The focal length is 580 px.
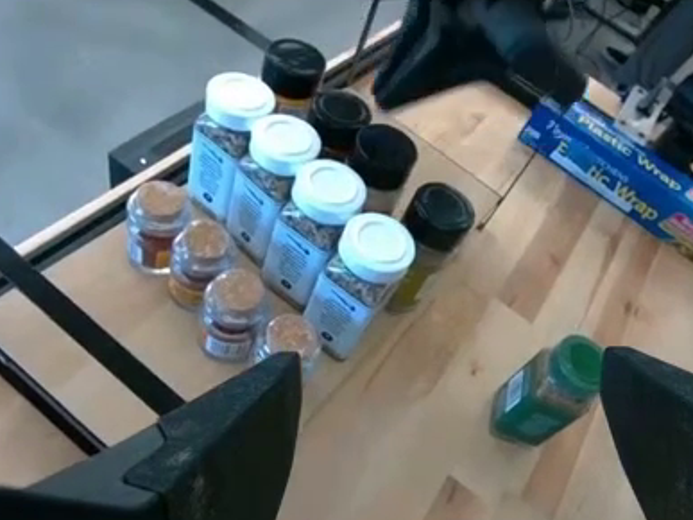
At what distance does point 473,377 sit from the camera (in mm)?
492

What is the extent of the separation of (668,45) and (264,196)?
2.471 metres

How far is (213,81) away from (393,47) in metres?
0.124

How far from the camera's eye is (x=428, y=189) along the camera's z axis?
0.389m

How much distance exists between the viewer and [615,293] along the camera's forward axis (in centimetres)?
60.4

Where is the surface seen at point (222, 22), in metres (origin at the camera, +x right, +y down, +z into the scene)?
(-0.444, -0.863, 2.165)

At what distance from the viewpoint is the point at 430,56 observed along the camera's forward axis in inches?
12.62

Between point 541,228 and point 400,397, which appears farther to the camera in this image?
point 541,228

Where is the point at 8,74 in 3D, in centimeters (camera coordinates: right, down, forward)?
(-95.6, -52.6, 172.7)

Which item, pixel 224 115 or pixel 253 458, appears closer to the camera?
pixel 253 458

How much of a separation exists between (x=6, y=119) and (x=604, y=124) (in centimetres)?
155.4

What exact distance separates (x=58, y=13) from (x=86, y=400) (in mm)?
1965

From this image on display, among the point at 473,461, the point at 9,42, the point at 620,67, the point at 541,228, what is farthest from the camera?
the point at 620,67

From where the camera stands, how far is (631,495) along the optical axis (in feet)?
1.518

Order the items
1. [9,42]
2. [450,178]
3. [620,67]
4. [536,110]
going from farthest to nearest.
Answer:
1. [620,67]
2. [9,42]
3. [536,110]
4. [450,178]

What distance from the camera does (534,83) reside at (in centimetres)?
26.5

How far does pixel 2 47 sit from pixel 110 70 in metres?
0.291

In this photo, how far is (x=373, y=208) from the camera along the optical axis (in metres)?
0.397

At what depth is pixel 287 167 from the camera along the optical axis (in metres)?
0.373

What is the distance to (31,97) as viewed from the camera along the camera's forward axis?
170.0 centimetres

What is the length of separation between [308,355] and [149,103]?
5.421ft

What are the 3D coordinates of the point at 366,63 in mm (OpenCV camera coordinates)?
(26, -238, 711)
